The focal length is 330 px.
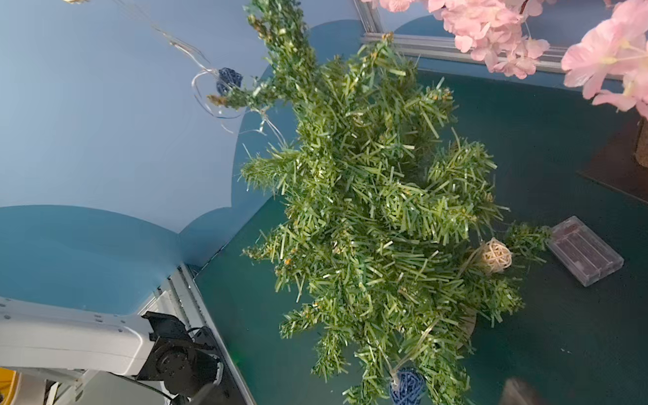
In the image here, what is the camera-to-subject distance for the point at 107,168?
68.4cm

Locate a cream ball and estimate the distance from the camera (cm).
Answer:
[495, 255], 28.3 cm

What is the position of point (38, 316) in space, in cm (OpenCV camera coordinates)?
(-32.6, 12.4, 40.5)

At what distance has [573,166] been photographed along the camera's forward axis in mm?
484

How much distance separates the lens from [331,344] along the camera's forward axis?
351 mm

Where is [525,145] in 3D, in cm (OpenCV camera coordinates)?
(35.4, -9.2, 55.2)

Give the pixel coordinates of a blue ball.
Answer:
[407,388]

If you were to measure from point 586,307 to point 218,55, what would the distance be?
2.467ft

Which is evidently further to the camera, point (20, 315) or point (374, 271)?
point (20, 315)

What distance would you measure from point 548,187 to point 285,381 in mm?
496

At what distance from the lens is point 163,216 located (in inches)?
30.29

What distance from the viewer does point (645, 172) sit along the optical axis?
0.42 metres

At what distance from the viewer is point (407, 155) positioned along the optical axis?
0.795 ft

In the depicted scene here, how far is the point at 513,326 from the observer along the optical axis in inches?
15.49

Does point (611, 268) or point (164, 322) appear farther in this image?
point (164, 322)

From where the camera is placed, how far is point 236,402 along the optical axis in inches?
20.49

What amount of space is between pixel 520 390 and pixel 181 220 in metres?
0.80

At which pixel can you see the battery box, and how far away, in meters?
[584, 250], 0.393 meters

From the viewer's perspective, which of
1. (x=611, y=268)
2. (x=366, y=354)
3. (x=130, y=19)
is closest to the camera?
(x=366, y=354)

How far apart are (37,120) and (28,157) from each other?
6.2 centimetres
